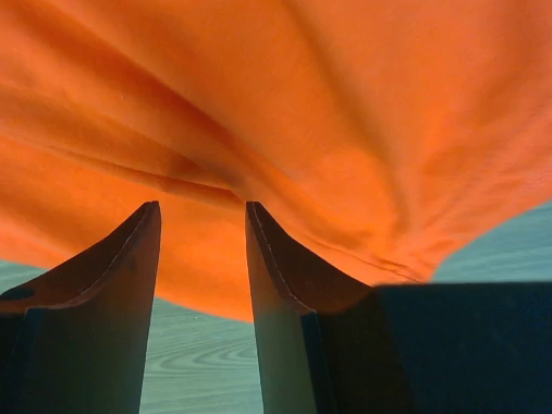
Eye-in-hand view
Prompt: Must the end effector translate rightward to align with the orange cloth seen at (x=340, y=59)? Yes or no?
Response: Yes

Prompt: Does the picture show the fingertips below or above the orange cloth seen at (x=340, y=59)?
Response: In the picture, the fingertips are below the orange cloth seen at (x=340, y=59).

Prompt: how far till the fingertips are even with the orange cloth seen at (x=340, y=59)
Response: 40 millimeters in the pointing direction.

